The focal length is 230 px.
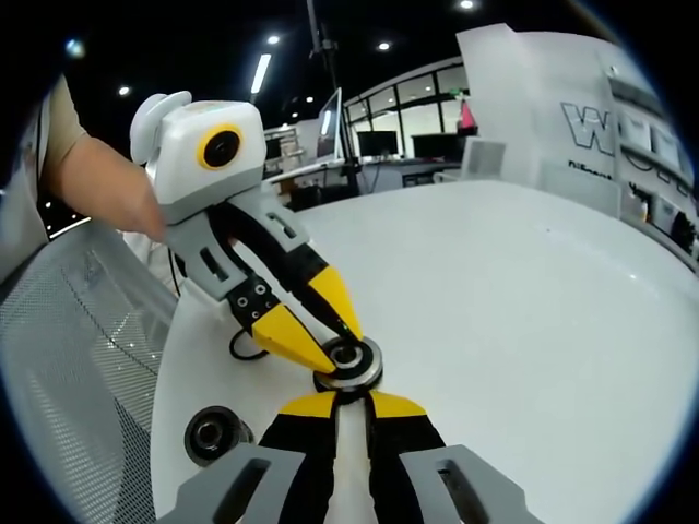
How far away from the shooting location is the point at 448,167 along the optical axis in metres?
1.909

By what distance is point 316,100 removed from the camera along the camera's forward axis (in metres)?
3.599

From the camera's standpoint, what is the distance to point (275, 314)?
117 mm

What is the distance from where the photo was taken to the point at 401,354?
149mm

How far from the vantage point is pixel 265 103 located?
125.85 inches

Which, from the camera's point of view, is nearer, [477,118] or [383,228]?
[383,228]

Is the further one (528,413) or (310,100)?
(310,100)

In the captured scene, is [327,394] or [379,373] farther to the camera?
[379,373]

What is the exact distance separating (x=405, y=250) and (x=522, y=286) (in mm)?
152

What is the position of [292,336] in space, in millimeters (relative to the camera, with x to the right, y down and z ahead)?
(-31, 31, 116)

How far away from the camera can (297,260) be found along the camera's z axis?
0.135 m

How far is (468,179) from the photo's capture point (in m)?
1.365

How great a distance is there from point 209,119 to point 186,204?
0.131 feet

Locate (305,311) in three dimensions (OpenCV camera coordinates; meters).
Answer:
(-0.043, 0.031, 0.206)

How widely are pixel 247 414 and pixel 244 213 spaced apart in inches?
4.89

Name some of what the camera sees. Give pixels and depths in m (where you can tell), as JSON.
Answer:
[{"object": "loose rubber ring", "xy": [247, 348]}, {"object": "white table", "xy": [502, 307], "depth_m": 0.170}, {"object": "metal wheel", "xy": [354, 362], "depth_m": 0.124}]

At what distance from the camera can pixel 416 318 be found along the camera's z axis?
0.586 ft

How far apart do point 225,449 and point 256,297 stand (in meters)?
0.085
